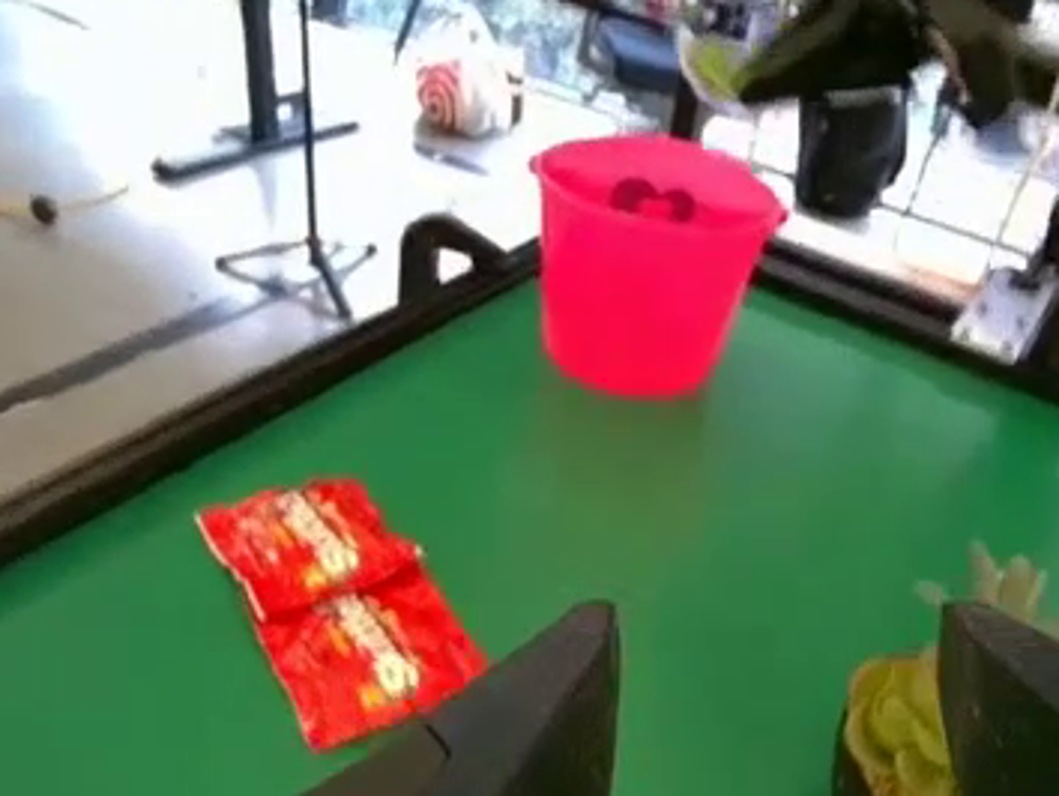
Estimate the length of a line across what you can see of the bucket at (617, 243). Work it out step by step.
Actual size ≈ 12.2 cm
Edge pixels: (542, 272), (754, 260)
Size in the image = √((754 − 542)² + (272 − 260)²) = 212 px
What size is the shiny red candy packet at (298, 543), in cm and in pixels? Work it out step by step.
Actual size ≈ 6.8 cm
Edge pixels: (228, 570), (379, 514)
Size in the image = √((379 − 228)² + (570 − 514)²) = 161 px
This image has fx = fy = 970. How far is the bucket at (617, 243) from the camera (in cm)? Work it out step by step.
Depth = focal length × actual size / size in the image = 970 × 12.2 / 212 = 55.8 cm
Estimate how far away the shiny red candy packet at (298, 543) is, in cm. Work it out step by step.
Depth = focal length × actual size / size in the image = 970 × 6.8 / 161 = 41.0 cm
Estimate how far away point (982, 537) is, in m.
0.53
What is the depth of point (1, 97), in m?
2.82
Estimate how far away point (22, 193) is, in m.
2.39
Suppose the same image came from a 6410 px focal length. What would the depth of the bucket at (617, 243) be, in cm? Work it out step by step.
Depth = focal length × actual size / size in the image = 6410 × 12.2 / 212 = 368.9 cm
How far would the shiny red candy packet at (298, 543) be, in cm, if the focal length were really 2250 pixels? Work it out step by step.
Depth = focal length × actual size / size in the image = 2250 × 6.8 / 161 = 95.0 cm
